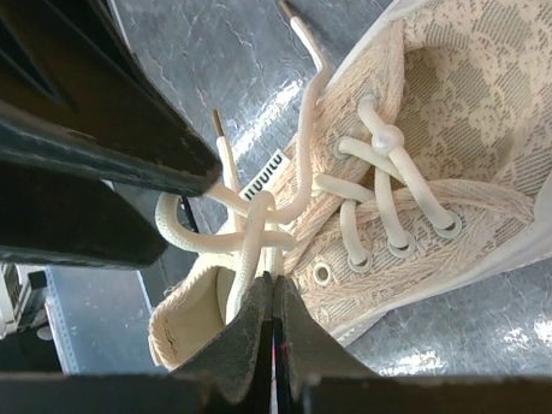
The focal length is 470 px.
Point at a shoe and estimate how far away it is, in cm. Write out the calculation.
Pixel: (488, 132)
Edges: (366, 34), (461, 286)
Apparent size = √((461 - 366)² + (286 - 34)²) = 269 px
True size ≈ 8.8 cm
Distance = focal length · true size / apparent size = 470 · 8.8 / 269 = 15.4 cm
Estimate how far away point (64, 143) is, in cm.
8.9
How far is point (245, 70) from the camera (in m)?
0.283
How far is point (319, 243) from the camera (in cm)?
16.7
